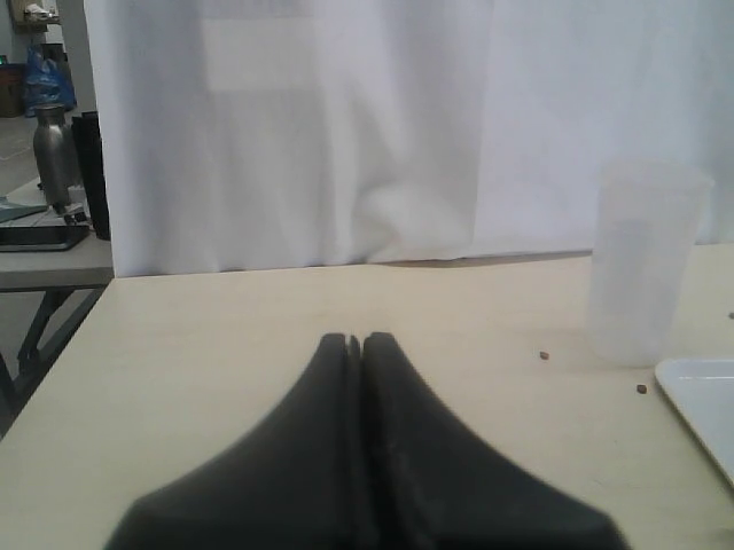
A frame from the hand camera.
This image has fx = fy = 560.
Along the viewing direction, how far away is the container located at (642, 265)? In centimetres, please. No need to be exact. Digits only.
47
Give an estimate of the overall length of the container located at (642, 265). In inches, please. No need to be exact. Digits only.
7
